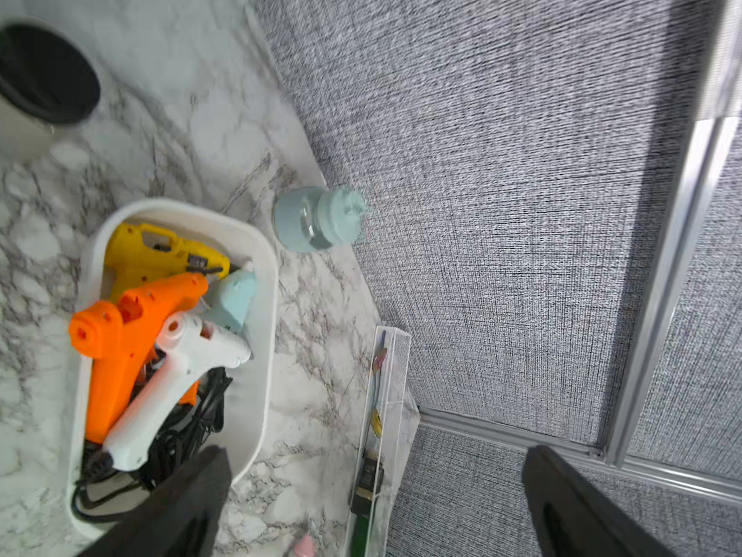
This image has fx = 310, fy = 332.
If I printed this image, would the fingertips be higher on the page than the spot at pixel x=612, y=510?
yes
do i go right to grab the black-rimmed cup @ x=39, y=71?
no
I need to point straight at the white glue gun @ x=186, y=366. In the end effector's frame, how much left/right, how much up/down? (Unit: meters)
0.145 meters to the left / 0.076 meters down
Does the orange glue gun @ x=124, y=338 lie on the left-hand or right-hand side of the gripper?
left
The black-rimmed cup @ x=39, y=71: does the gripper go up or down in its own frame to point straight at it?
up
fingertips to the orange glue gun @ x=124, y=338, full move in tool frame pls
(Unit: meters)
0.165 meters to the left / 0.035 meters down / 0.107 meters forward
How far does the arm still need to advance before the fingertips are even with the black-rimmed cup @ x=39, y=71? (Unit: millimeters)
approximately 125 millimeters
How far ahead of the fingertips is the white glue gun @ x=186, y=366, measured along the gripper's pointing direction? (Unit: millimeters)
approximately 128 millimeters
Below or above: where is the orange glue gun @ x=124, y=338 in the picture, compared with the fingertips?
above
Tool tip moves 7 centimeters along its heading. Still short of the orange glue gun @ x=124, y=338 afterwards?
yes
